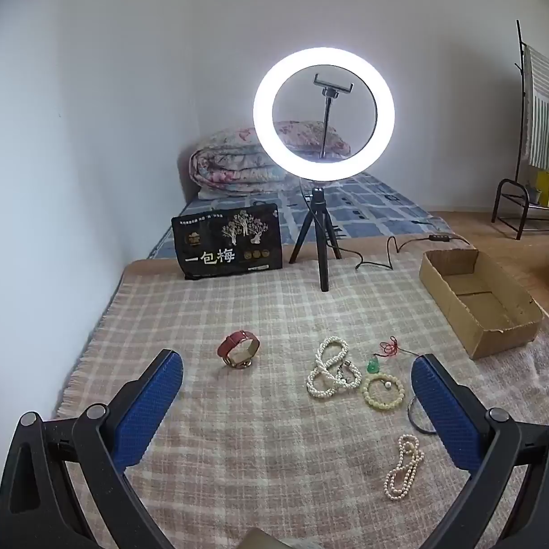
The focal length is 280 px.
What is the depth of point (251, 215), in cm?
58.0
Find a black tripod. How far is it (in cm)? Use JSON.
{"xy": [316, 209], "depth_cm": 55.0}
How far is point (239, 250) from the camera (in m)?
0.601
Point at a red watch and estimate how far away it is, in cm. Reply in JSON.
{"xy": [242, 359], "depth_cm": 40.3}
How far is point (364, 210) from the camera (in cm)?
101.6
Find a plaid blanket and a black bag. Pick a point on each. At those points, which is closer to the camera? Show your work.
Plaid blanket: pixel (244, 451), depth ≈ 28.0 cm
Black bag: pixel (221, 242), depth ≈ 58.9 cm
Depths: 28.0 < 58.9
Closer: plaid blanket
